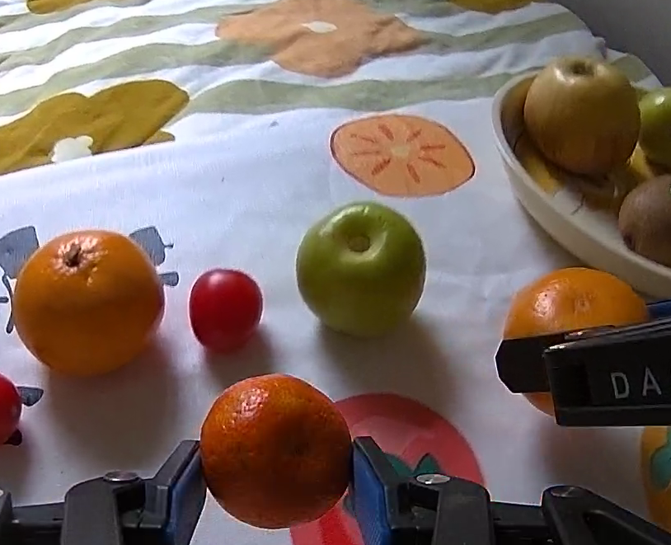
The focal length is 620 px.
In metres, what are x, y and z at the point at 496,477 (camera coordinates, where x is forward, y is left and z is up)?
(0.220, -0.063, -0.077)

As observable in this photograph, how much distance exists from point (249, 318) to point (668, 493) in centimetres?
19.2

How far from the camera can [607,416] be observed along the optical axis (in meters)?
0.132

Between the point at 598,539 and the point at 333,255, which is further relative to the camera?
the point at 333,255

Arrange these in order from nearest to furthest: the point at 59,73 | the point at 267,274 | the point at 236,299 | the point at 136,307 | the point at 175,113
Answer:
the point at 136,307
the point at 236,299
the point at 267,274
the point at 175,113
the point at 59,73

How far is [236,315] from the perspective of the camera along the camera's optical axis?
243 mm

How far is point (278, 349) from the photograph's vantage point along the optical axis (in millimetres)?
254

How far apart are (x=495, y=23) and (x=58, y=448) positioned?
92.6 cm

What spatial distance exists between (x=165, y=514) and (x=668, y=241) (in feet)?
0.903

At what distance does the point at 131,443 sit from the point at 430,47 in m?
0.782

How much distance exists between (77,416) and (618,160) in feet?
1.040

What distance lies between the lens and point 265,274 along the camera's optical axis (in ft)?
0.928

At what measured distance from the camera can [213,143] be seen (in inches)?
13.82

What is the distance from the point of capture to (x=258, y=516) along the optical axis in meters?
0.131

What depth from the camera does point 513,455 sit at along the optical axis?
227 mm

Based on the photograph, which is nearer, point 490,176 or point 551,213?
point 551,213

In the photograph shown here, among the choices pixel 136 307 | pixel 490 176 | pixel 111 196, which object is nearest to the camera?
pixel 136 307

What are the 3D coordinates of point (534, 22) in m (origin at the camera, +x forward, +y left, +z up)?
(0.909, -0.330, 0.409)

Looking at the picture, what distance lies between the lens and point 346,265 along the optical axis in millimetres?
233

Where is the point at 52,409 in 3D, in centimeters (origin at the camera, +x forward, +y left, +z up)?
(22.4, 11.3, -5.4)

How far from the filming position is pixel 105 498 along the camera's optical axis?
94 mm

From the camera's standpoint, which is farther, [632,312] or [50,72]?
[50,72]

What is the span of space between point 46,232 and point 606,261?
0.279m
